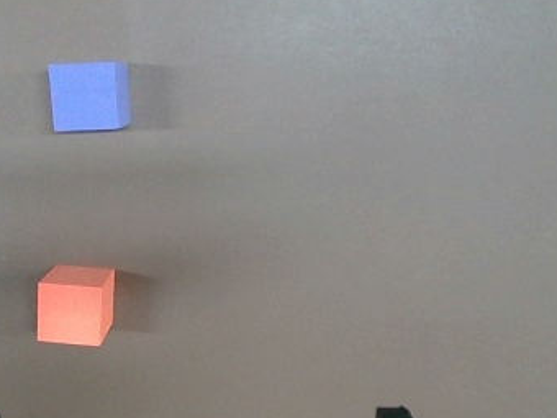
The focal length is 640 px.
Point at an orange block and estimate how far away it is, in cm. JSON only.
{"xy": [76, 294], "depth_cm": 60.4}
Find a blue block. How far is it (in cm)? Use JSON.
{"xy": [87, 92], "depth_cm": 56.6}
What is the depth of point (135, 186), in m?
0.641
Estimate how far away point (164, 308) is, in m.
0.666
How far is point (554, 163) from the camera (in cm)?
62.0
